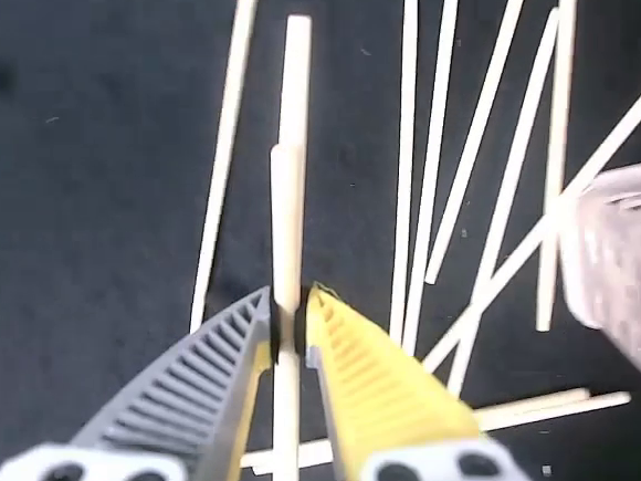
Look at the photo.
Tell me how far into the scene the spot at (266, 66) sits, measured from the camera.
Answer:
About 0.23 m
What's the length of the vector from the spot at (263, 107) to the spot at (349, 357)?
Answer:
About 0.16 m
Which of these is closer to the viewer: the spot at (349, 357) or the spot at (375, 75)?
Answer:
The spot at (349, 357)
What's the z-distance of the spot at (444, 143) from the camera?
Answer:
About 0.23 m
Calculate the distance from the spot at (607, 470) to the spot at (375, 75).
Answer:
About 0.22 m
